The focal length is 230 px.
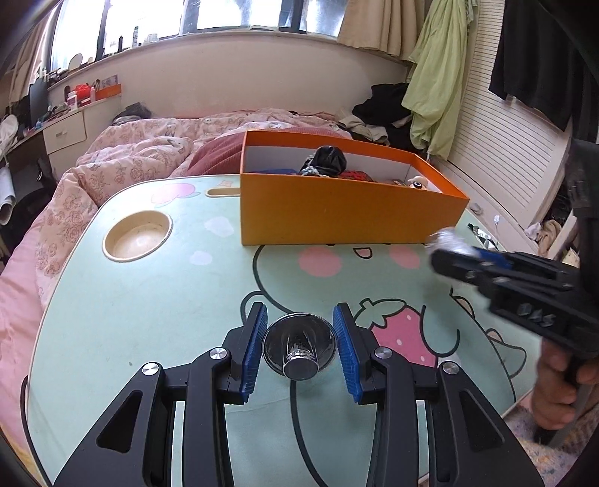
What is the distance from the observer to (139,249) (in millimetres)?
181

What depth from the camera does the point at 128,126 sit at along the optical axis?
588 millimetres

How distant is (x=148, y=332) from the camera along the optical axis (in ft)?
0.409

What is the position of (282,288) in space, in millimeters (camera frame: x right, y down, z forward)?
(-11, 27, 170)

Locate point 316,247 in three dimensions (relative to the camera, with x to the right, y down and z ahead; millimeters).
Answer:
(17, -3, 207)

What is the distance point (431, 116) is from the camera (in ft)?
2.638

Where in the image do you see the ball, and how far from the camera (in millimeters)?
(447, 240), 153 millimeters

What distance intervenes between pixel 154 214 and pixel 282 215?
0.493 feet

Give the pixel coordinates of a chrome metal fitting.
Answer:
(300, 350)

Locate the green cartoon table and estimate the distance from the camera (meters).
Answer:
(169, 300), 0.146 meters

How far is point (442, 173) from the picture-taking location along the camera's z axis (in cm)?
99.1

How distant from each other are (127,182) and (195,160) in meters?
0.207

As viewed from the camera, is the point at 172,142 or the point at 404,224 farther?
the point at 172,142

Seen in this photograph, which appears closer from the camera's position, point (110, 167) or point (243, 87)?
point (110, 167)

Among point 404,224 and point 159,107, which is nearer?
point 404,224

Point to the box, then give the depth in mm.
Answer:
(337, 214), 186 mm

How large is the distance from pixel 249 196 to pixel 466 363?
213mm

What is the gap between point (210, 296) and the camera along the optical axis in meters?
0.155

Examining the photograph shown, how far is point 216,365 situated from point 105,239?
206 mm

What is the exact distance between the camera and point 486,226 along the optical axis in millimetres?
731

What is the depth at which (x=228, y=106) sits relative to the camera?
1133mm
